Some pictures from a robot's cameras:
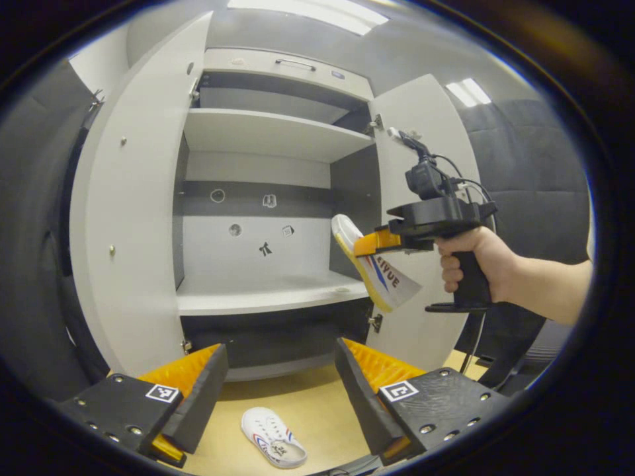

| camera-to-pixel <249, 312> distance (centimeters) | 37.0 |
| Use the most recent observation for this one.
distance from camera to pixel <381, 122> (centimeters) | 51.5 |
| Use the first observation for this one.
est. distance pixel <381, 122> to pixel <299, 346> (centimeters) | 77.0 |
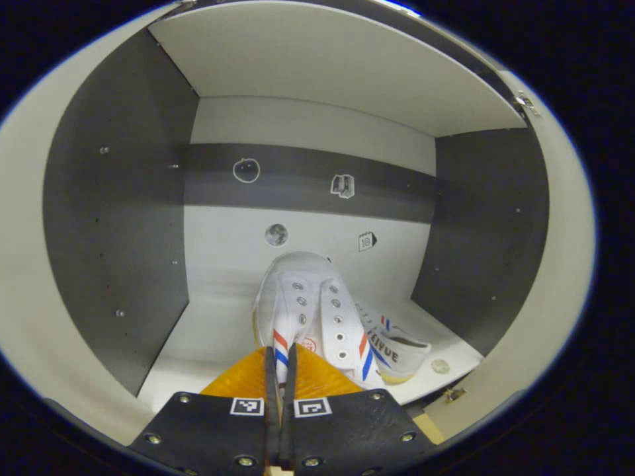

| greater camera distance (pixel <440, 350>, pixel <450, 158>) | pixel <450, 158> |
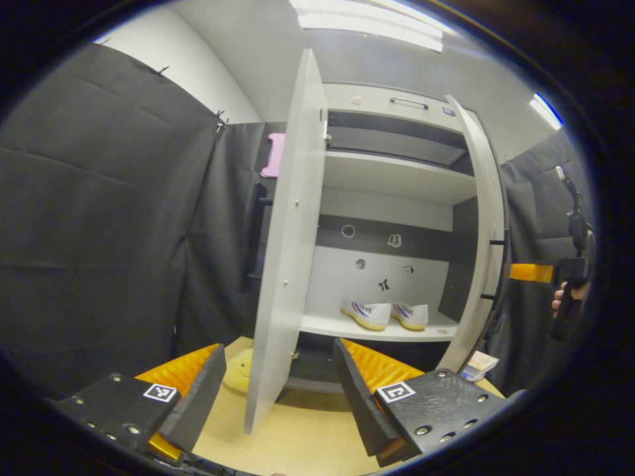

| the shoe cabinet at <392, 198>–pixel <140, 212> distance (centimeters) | 104.6 |
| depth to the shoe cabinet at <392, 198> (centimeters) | 74.5 |
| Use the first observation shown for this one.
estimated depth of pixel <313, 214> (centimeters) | 72.1 |
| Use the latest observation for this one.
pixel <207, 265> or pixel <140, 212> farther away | pixel <207, 265> |
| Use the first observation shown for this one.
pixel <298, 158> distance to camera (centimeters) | 68.7 |
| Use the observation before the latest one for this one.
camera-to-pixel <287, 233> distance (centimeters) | 28.2 |
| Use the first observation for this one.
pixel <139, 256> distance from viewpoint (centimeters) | 16.4 |
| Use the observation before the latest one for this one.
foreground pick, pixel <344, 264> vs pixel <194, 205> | pixel <194, 205> |
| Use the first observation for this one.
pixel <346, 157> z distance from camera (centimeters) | 67.0 |
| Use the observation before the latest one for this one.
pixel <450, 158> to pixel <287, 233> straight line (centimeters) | 32.1 |
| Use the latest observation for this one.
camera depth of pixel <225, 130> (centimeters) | 116.5 |
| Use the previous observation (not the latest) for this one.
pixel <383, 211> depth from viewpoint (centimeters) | 31.4 |
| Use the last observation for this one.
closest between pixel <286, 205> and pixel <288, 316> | pixel <286, 205> |
